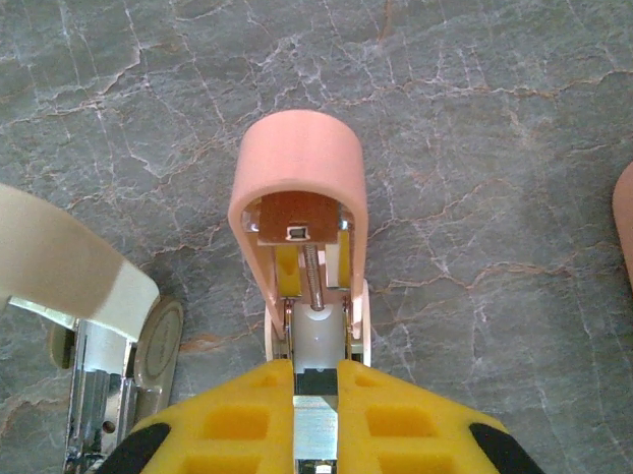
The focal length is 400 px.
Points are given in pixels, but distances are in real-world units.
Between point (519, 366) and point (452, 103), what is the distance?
84mm

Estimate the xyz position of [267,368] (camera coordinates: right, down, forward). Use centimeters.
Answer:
(-1.1, 2.8, 8.5)

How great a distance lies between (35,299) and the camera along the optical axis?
0.064 metres

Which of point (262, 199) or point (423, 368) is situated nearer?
point (262, 199)

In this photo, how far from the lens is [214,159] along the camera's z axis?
126mm

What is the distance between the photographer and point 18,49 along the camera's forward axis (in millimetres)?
129

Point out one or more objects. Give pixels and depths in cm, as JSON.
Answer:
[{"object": "stapler", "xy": [299, 178], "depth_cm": 5.6}]

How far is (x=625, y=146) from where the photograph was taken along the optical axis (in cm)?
11.7

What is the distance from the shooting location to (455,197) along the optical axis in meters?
0.121

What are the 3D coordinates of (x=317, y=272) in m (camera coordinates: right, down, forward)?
(0.000, 0.008, 0.092)

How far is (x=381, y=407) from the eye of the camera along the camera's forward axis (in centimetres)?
7.0

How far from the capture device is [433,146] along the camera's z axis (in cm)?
12.1

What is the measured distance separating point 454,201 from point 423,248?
0.056ft

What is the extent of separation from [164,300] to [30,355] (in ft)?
0.197

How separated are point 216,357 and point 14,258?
7.8cm

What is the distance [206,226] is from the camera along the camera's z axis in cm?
12.7

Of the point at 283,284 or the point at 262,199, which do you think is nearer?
the point at 262,199

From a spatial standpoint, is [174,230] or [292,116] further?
[174,230]
